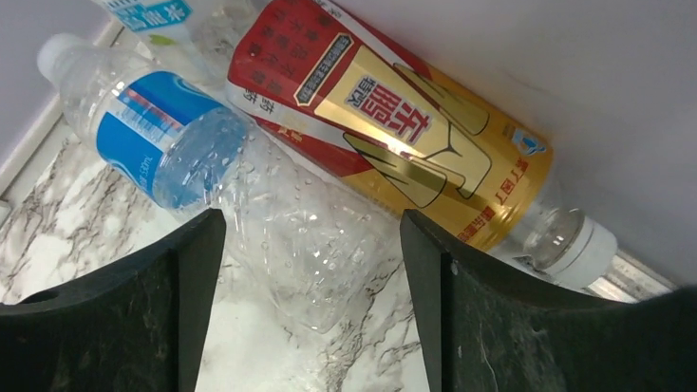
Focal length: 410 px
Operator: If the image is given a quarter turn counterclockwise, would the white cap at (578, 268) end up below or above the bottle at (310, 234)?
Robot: above
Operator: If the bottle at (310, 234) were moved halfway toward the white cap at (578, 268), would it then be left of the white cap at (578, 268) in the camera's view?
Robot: yes
